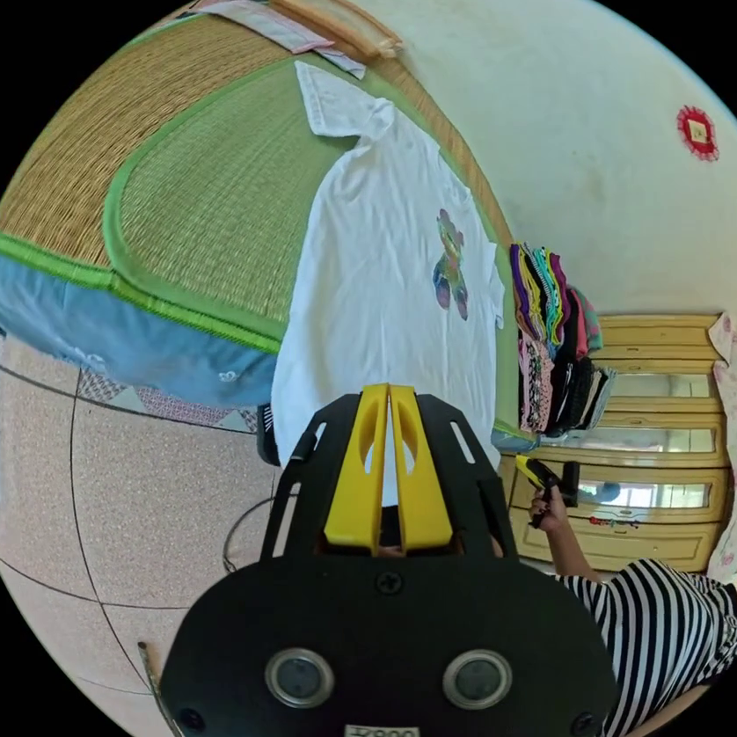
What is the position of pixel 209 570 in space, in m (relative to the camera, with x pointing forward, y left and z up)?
(0.721, 0.734, -0.853)

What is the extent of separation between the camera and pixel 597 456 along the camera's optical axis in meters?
1.49

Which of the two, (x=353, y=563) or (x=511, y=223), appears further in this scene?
(x=511, y=223)

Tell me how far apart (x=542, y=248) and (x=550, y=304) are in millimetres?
393

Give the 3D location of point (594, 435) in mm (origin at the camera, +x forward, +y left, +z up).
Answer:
(1546, -1986, -537)

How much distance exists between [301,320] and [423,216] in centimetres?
47.8

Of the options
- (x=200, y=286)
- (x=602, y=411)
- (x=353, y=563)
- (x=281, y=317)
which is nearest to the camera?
(x=353, y=563)

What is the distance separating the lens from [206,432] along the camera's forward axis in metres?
0.85

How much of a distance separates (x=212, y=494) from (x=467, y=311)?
1.18m

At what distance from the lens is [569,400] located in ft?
4.80

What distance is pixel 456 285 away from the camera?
0.67 meters

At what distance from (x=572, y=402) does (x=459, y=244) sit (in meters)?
1.55

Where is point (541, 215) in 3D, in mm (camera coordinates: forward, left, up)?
(1135, -1028, 987)

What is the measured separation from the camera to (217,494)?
840 millimetres

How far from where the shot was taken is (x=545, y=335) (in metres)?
1.32

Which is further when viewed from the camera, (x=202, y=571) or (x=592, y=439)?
(x=592, y=439)

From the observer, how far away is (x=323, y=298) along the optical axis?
0.32 m

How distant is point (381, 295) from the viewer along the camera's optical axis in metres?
0.42

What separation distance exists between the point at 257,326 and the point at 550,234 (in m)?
1.85

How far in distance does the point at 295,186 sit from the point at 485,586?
42.4 cm

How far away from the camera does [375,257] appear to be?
42.2 cm

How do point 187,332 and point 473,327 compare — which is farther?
point 473,327

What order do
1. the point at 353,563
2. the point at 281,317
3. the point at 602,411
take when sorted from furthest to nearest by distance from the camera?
the point at 602,411 > the point at 281,317 > the point at 353,563
